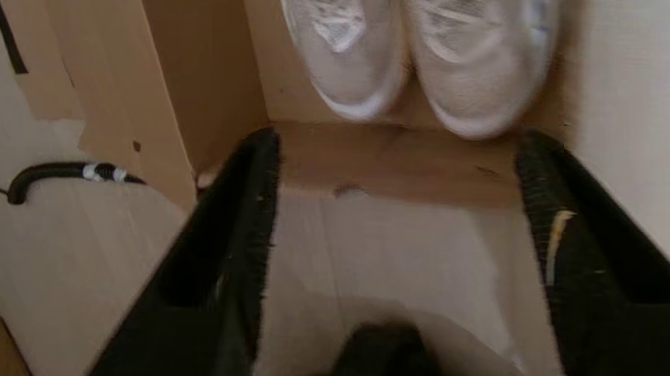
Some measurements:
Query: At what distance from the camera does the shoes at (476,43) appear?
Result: I'd say 37.8 centimetres.
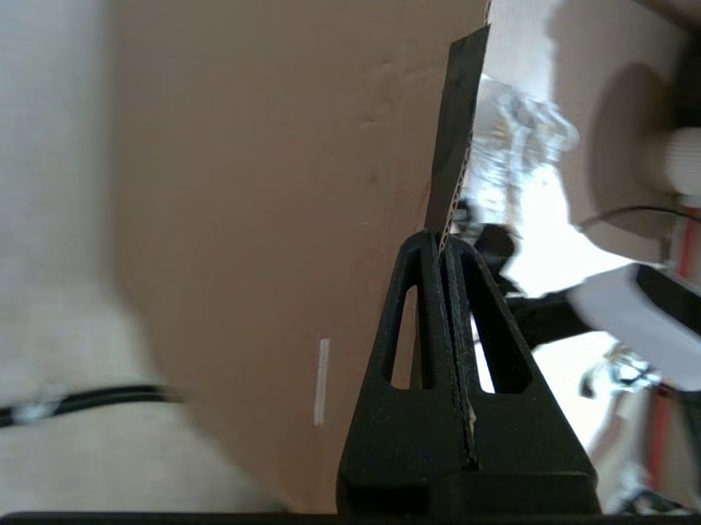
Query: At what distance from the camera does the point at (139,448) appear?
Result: I'd say 63.1 centimetres.
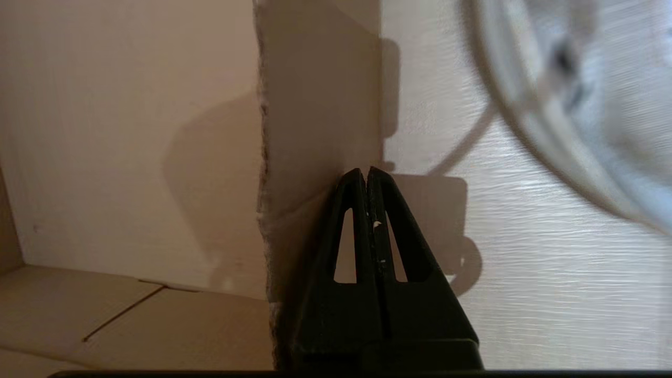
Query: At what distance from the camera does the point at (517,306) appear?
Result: I'd say 19.0 centimetres.
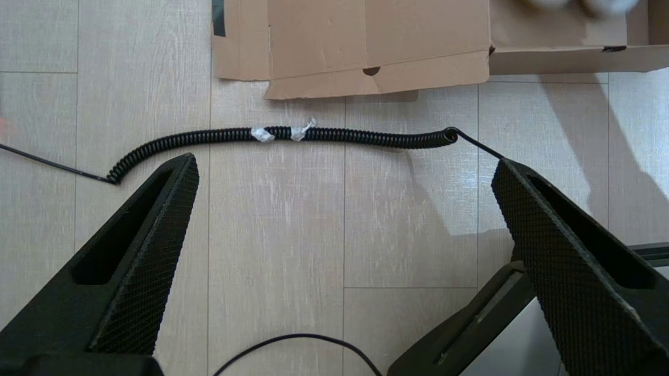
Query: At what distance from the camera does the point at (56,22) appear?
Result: I'd say 58.9 centimetres.
